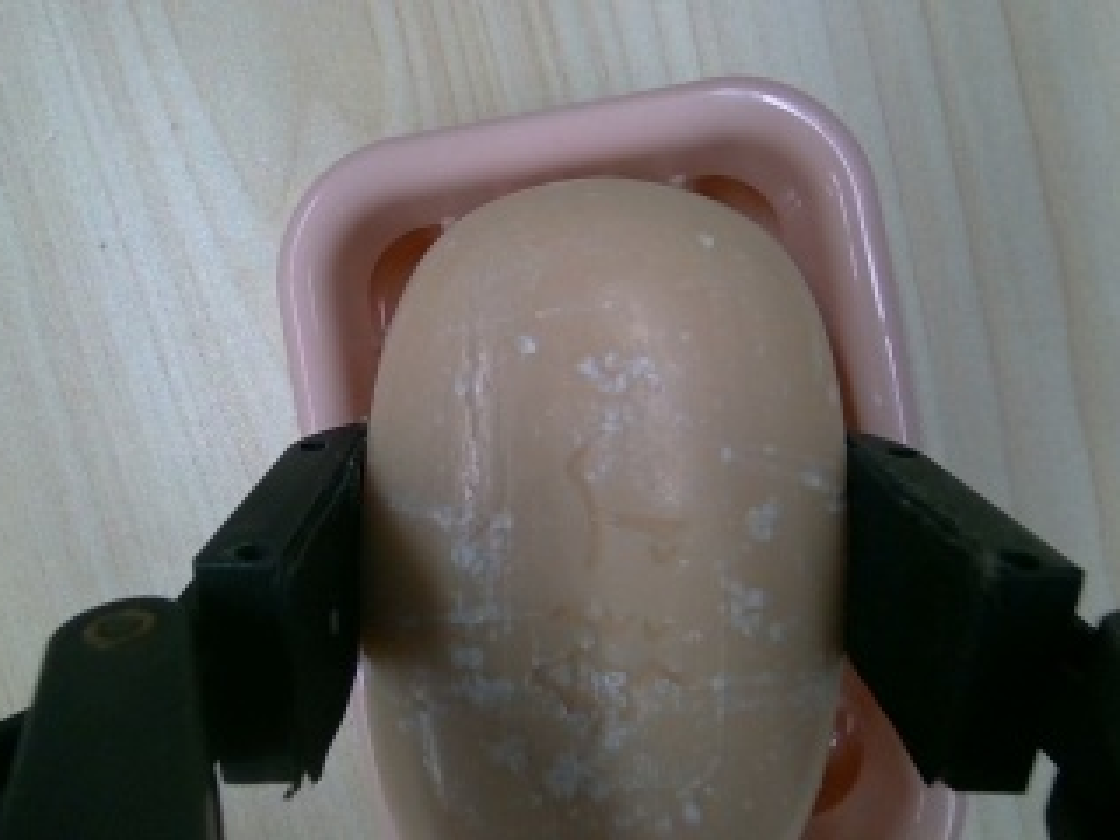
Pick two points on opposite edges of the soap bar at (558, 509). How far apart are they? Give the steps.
Real size: about 5.1 cm
Opposite edges: (365, 509), (841, 509)
Size in the image = 841 - 365 = 476 px
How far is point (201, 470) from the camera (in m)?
0.14
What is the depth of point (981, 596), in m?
0.07
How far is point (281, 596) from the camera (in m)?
0.07
